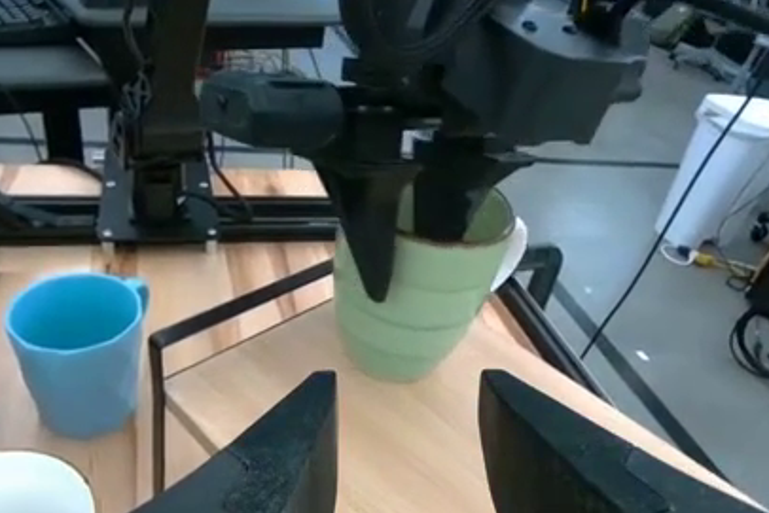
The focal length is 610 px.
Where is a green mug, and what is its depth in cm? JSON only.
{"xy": [402, 332], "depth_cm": 32.1}
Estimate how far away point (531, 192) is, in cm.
300.8
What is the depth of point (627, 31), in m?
0.232
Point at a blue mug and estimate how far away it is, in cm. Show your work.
Pixel: (72, 322)
Endpoints: (63, 435), (80, 273)
Size in pixels = sqrt((80 - 63)**2 + (435 - 273)**2) = 163 px
Actual size ~ 12.1 cm
Depth = focal length * actual size / size in pixels = 610 * 12.1 / 163 = 45.3 cm
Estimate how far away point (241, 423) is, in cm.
31.4
